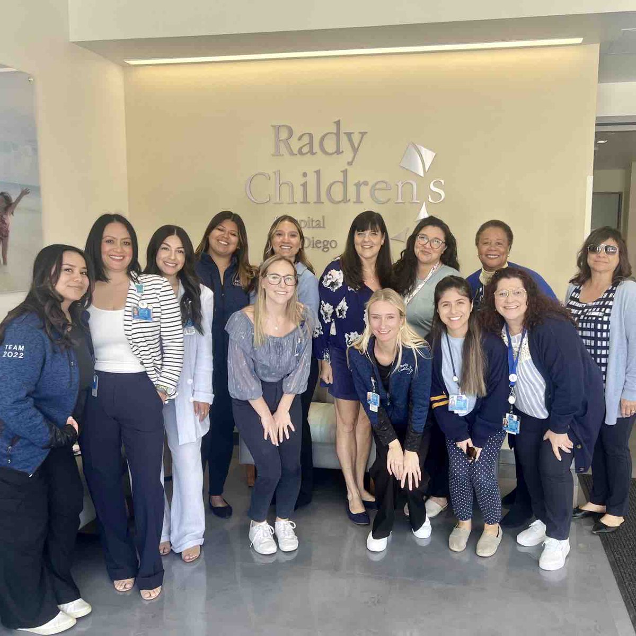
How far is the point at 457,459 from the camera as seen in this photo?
312 cm

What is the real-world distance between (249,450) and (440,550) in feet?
3.77

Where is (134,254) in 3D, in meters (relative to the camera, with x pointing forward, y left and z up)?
(2.67, 0.84, 0.29)

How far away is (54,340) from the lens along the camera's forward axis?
89.6 inches

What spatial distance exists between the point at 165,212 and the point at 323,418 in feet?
9.15

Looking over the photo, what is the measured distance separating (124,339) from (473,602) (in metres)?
1.96

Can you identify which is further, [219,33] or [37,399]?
[219,33]

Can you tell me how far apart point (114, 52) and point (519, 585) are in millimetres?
4899

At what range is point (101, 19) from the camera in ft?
14.9

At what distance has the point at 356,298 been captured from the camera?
10.8 feet

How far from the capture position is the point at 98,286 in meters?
2.59

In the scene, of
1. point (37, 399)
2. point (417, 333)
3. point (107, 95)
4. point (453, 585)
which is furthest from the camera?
point (107, 95)

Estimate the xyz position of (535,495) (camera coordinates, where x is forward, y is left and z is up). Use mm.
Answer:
(3166, -1177, -964)

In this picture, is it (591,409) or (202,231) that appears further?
(202,231)

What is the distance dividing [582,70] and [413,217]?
69.0 inches

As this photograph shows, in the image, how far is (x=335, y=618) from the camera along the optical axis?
2.55 metres

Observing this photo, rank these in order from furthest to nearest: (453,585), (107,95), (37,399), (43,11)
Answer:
(107,95) → (43,11) → (453,585) → (37,399)

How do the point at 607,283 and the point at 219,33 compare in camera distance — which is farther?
the point at 219,33

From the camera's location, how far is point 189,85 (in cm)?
531

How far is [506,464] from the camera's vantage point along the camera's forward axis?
13.0ft

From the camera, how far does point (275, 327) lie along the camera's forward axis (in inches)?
120

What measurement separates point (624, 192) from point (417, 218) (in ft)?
20.5

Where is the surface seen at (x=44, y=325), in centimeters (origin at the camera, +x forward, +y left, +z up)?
(225, 105, -3)
